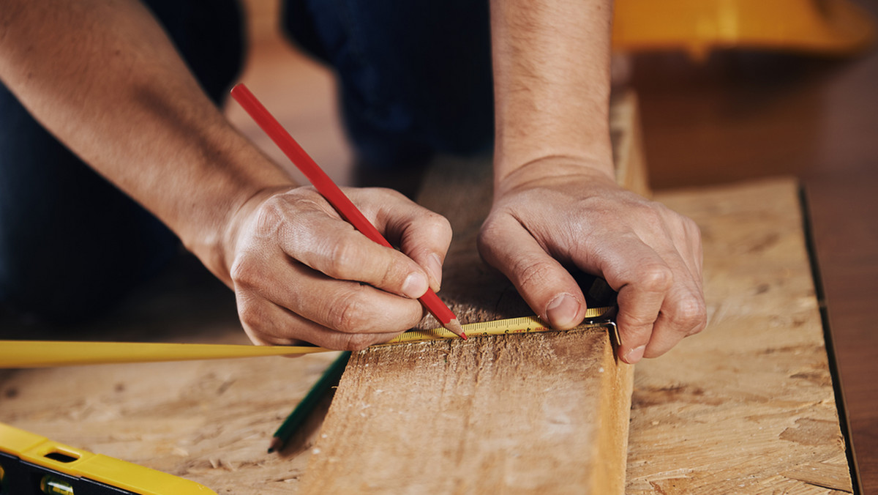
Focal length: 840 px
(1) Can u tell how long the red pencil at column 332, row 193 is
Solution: 157 millimetres.
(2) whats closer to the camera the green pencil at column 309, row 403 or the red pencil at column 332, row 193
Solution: The red pencil.
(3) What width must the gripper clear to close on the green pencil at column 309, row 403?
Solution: 8 millimetres.
